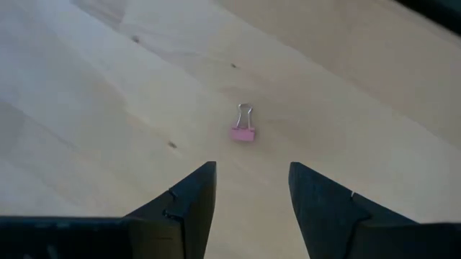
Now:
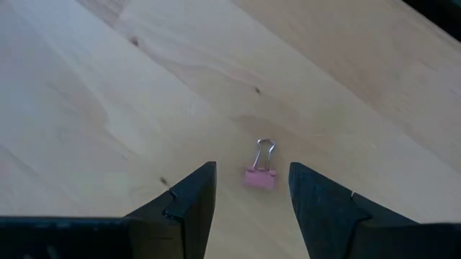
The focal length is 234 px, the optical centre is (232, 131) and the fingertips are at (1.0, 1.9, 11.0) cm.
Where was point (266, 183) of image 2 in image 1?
[247, 138]
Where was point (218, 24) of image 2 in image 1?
[199, 18]
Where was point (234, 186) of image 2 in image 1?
[223, 142]
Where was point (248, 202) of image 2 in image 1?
[235, 153]
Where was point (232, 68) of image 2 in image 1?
[214, 52]
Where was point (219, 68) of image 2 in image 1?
[203, 53]
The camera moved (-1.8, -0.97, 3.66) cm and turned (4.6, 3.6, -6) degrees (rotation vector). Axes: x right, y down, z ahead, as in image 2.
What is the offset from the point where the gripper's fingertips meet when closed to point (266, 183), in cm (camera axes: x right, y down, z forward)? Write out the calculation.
In image 1: (247, 138)
Lens distortion: small
Without the rotation = (247, 138) rotated by (-4.6, -3.6, 6) degrees = (231, 158)
Disparity in x = 231 − 266 = -35 px
Pixels from centre = 231 − 232 = -1 px
Depth = (focal length × move right − pixels from centre × move ahead) / disparity = (234 × (-1.8) − (-1) × 3.66) / (-35) = (-421.2 − (-3.66)) / (-35) = -417.54 / (-35) = 11.9 cm
Right of the camera = (x − centre x) × depth / focal length = (266 − 232) × 11.9 / 234 = 1.7 cm
Down from the camera = (y − centre y) × depth / focal length = (183 − 131) × 11.9 / 234 = 2.6 cm
From the fingertips = (right, down, depth) − fingertips = (1.7, 2.6, 11.9) − (1.0, 1.9, 11.0) = (0.7, 0.7, 0.9) cm
Would the fingertips close on that exact spot? maybe
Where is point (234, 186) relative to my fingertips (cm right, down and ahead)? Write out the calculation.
In image 1: (223, 142)
Lens distortion: small
Without the rotation = (223, 142) rotated by (-4.6, -3.6, 6) degrees = (206, 159)
Disparity in x = 206 − 234 = -28 px
Pixels from centre = 206 − 232 = -26 px
Depth = (focal length × move right − pixels from centre × move ahead) / disparity = (234 × (-1.8) − (-26) × 3.66) / (-28) = (-421.2 − (-95.16)) / (-28) = -326.04 / (-28) = 11.6 cm
Right of the camera = (x − centre x) × depth / focal length = (234 − 232) × 11.6 / 234 = 0.1 cm
Down from the camera = (y − centre y) × depth / focal length = (186 − 131) × 11.6 / 234 = 2.7 cm
From the fingertips = (right, down, depth) − fingertips = (0.1, 2.7, 11.6) − (1.0, 1.9, 11.0) = (-0.9, 0.8, 0.6) cm
Would the fingertips close on that exact spot? yes
